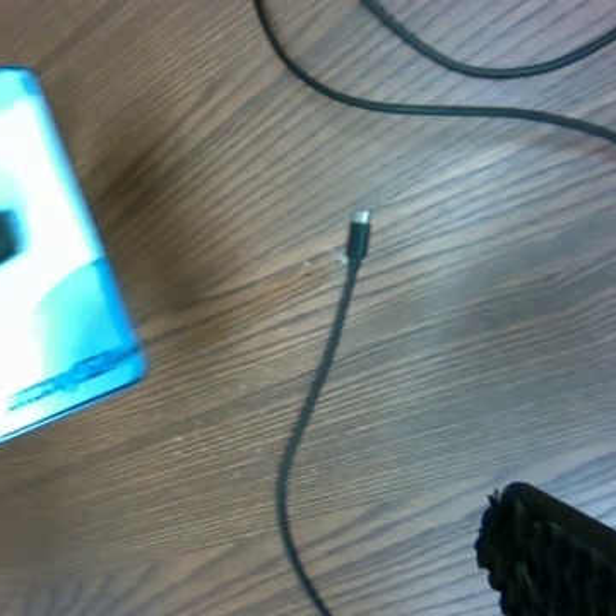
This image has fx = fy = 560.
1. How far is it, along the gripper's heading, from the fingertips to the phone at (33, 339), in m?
I'd say 0.135 meters.
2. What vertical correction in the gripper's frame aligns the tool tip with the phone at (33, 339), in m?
Move 0.039 meters down.
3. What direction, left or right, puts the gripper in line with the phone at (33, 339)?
Looks like left.
